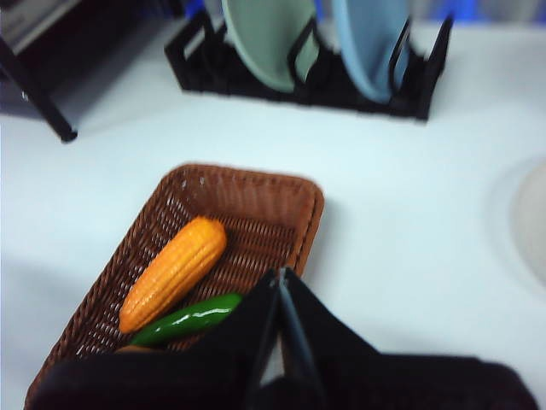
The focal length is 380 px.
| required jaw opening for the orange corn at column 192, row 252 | 4.6 centimeters. |
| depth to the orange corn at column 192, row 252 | 38.5 centimeters. |
